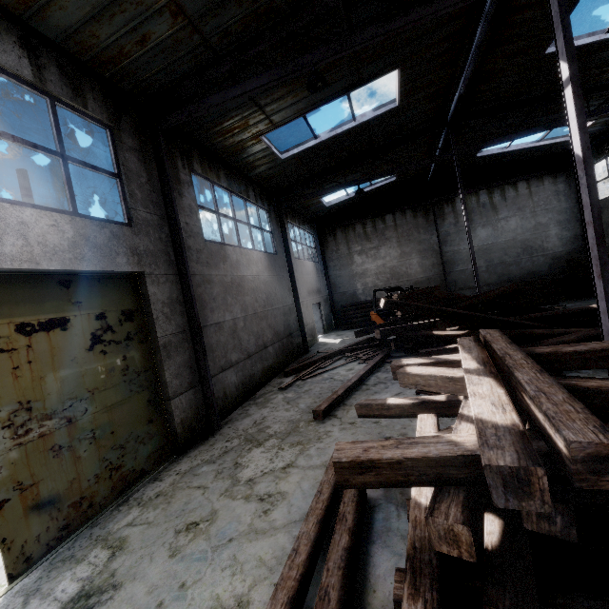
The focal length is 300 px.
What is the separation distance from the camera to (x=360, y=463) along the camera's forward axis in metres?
2.19

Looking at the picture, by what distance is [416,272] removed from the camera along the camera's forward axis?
68.5 ft

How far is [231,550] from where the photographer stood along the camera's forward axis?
361 centimetres

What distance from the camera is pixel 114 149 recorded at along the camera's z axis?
6152mm

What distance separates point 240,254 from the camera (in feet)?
34.1

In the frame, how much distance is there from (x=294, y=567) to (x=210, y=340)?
580 centimetres

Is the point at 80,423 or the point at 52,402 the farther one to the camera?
the point at 80,423

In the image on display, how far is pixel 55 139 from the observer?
5.07m

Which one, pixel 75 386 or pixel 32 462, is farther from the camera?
pixel 75 386

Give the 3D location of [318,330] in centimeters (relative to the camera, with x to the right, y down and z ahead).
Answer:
(92, 174, 2022)

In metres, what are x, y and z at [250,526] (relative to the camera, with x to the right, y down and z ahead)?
(-0.70, 2.88, 3.94)

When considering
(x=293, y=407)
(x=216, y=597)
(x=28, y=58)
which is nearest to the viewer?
(x=216, y=597)

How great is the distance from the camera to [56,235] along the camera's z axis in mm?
4719

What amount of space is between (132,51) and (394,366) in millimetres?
7449

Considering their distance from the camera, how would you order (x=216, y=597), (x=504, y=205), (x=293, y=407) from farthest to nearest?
(x=504, y=205) → (x=293, y=407) → (x=216, y=597)

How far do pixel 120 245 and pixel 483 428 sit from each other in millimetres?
6355

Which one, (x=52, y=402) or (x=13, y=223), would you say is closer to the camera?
(x=13, y=223)

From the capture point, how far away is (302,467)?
507cm

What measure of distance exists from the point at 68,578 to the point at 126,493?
1.63m

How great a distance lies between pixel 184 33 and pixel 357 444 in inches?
299

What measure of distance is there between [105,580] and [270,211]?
12.8 m

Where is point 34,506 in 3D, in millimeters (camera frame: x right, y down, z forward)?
(-3596, 2695, 4059)

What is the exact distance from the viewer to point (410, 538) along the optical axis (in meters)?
2.25
